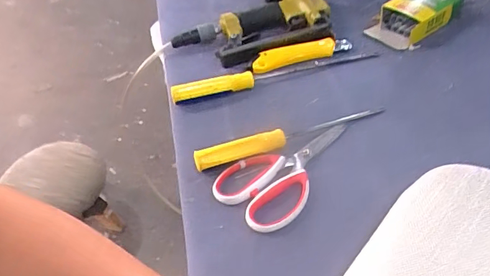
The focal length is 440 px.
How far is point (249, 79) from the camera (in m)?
0.61
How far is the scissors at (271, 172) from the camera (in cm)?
51.5
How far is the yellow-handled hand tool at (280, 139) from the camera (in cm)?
54.0
